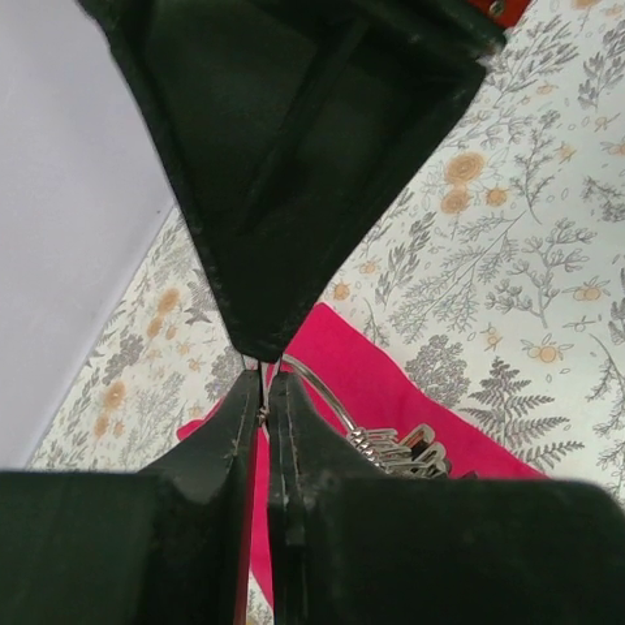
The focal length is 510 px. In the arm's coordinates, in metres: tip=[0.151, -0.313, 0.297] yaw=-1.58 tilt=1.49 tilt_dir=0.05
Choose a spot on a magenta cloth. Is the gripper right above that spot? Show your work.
Magenta cloth: pixel (366, 380)
Going straight down, the gripper lands at: (493, 540)
Error right in the picture ≈ -0.073 m
Error up in the picture ≈ 0.136 m
Picture right, in the arm's axes = (cos(yaw), sin(yaw)) = (cos(-1.58), sin(-1.58)) = (-0.009, -1.000)
Picture up, in the arm's axes = (-sin(yaw), cos(yaw)) = (1.000, -0.009)
Move = error right · picture right + error up · picture up = -0.073 · (-0.009, -1.000) + 0.136 · (1.000, -0.009) = (0.137, 0.072) m
Goal = tip + move = (0.151, -0.313) + (0.137, 0.072) = (0.288, -0.241) m
Length of the move = √(0.137² + 0.072²) = 0.155 m
Lined up (within 0.02 m)? 0.155 ≥ 0.02, so no
